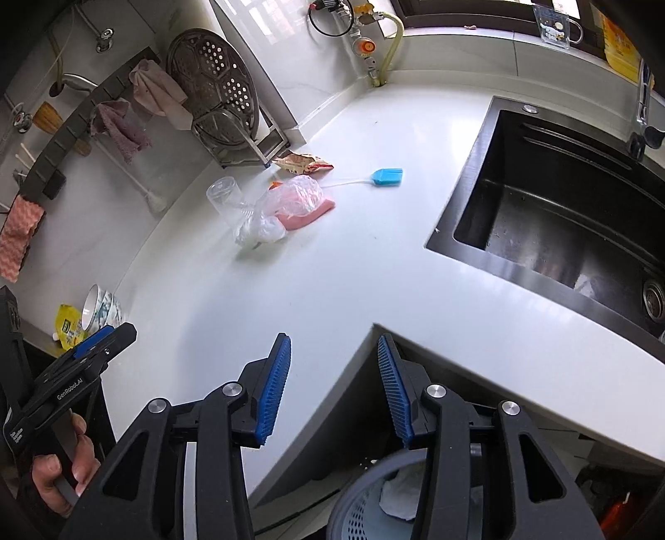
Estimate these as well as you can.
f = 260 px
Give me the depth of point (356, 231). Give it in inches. 12.0 inches
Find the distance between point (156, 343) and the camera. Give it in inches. 14.3 inches
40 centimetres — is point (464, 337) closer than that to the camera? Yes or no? yes
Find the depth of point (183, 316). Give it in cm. 36.4 centimetres
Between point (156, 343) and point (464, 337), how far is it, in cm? 46.1 centimetres
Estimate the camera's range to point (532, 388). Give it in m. 0.152 metres
